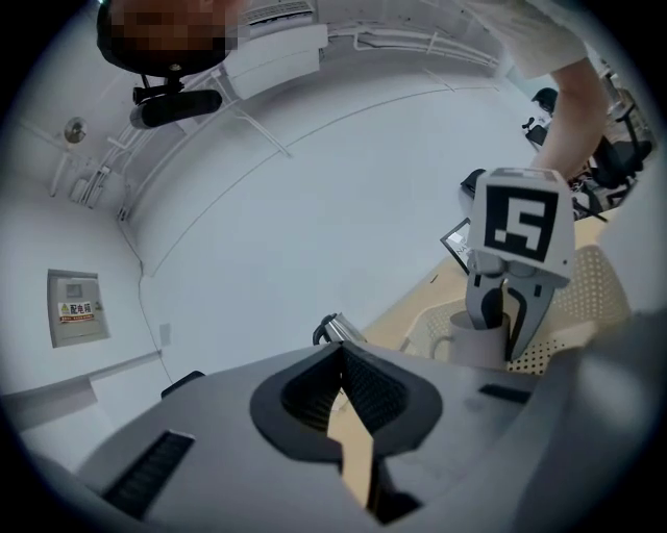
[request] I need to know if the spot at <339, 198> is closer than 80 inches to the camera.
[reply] yes
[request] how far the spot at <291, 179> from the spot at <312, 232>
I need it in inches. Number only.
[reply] 17.2
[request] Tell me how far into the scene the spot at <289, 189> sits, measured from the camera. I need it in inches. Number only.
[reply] 40.2
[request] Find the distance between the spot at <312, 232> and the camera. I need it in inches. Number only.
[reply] 39.2
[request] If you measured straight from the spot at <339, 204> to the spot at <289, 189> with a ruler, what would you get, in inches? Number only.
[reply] 14.6
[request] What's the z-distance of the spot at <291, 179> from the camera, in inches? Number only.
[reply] 40.4
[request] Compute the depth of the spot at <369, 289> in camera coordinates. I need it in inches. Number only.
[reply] 37.7
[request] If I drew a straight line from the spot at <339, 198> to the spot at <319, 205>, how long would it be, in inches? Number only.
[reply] 5.6
